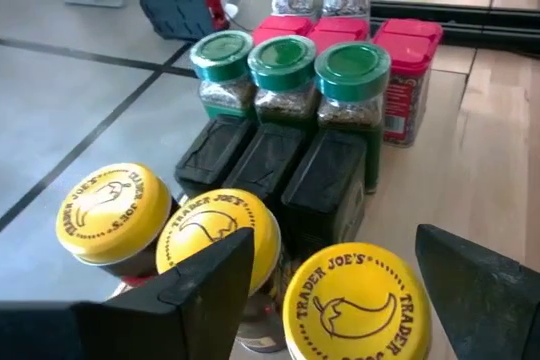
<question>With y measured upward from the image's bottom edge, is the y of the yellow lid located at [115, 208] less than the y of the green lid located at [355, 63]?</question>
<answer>yes</answer>
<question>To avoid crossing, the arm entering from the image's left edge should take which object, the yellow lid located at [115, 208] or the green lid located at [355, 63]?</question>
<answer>the yellow lid</answer>
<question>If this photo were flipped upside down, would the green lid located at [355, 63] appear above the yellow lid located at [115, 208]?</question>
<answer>no</answer>
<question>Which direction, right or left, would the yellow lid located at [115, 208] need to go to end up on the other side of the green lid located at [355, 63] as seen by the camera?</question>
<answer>right</answer>
